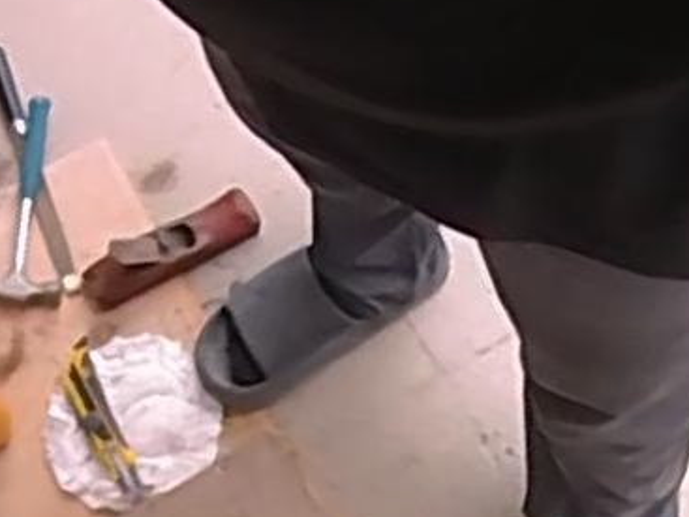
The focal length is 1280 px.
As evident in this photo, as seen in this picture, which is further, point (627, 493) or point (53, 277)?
point (53, 277)

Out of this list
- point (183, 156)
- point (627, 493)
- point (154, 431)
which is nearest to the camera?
point (627, 493)

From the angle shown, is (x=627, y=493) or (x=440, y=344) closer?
(x=627, y=493)

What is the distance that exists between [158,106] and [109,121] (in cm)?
5.6

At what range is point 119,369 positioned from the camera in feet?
4.16

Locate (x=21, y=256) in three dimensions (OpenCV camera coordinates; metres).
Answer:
(-0.339, -0.002, 1.330)

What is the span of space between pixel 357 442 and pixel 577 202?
2.385 feet

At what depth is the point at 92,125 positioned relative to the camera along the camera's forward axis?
1.39m

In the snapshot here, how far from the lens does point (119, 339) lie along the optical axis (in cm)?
129.0

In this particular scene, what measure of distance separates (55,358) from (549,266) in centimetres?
76.2

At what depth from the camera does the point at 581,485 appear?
1.02 metres

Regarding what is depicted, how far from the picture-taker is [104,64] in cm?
140.7

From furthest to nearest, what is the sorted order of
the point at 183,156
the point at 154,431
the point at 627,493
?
the point at 183,156 > the point at 154,431 > the point at 627,493

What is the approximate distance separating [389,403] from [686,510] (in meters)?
0.29

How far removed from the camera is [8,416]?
4.157ft

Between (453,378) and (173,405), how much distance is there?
278 millimetres

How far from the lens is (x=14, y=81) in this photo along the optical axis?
141.1 cm

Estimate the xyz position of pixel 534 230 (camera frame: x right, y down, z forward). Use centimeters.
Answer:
(8.5, -1.3, 58.4)

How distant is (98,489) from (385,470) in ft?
0.91

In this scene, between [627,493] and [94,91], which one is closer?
[627,493]

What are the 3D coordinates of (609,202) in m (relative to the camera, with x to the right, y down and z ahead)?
(0.114, -0.024, 0.562)

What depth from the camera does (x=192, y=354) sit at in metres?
1.28

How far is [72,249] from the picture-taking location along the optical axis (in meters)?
1.33
